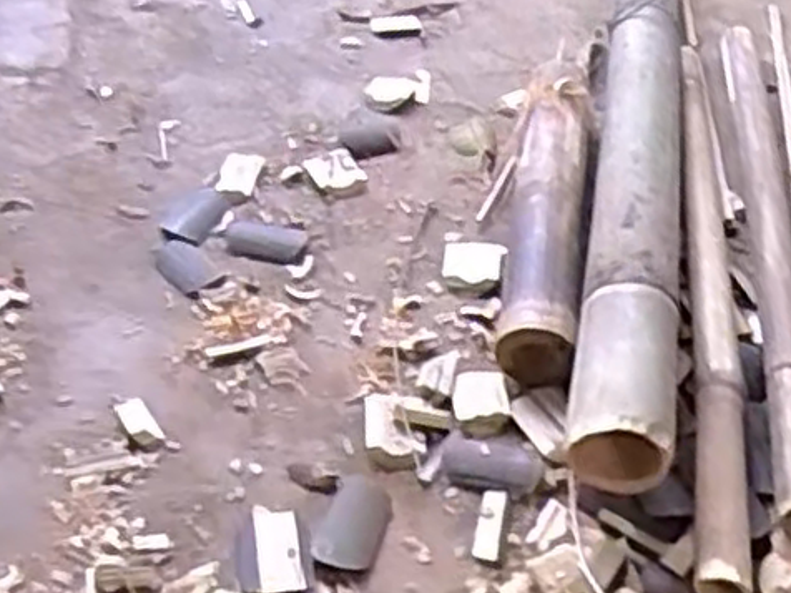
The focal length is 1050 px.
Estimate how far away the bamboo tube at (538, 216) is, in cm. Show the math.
Opposite edges: (565, 80), (532, 388)
Physical size ≈ 27.5 cm
Size in pixels = √((565 − 532)² + (388 − 80)²) = 310 px
Distance from the camera = focal length × physical size ÷ size in pixels = 1050 × 27.5 ÷ 310 = 93.1 cm
